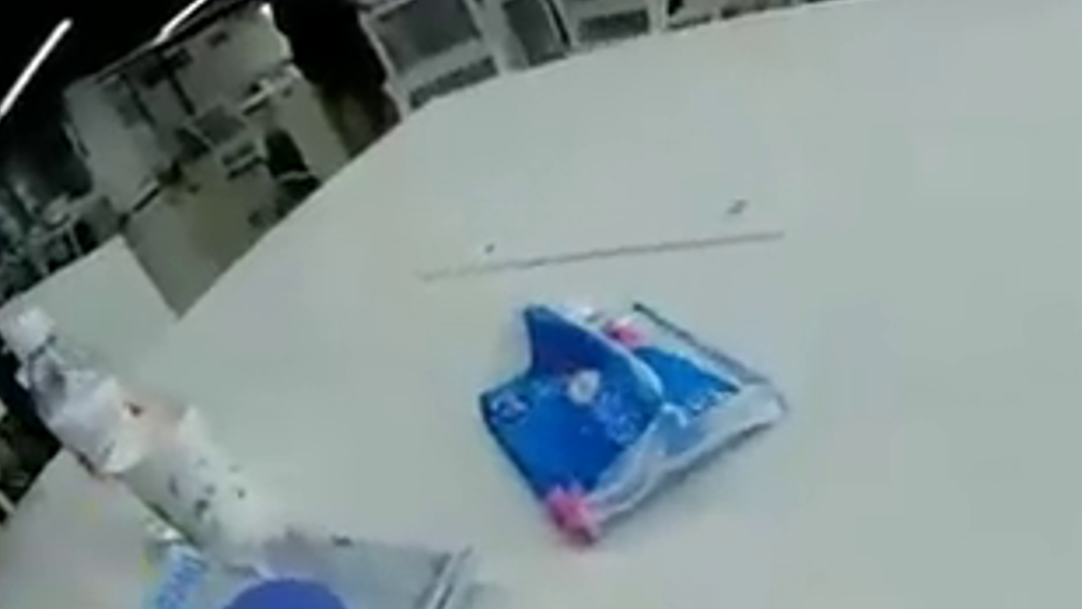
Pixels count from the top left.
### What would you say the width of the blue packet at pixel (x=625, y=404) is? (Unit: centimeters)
Approximately 11.1 cm.

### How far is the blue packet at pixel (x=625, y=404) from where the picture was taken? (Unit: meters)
Approximately 0.326 m.

